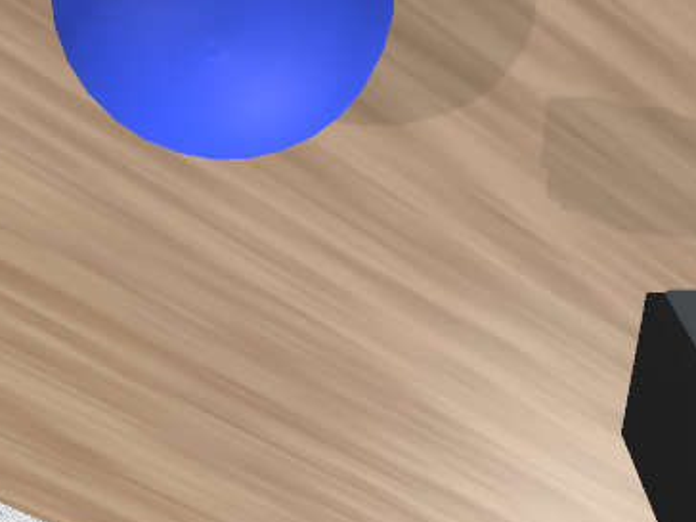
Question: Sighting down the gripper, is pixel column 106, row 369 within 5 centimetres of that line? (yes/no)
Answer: no

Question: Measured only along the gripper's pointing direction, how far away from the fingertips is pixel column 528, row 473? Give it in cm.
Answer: 14.5 centimetres ahead.

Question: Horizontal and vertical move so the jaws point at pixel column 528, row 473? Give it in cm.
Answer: Shift 7.2 centimetres right and 15.9 centimetres down.

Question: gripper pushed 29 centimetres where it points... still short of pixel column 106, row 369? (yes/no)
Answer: no

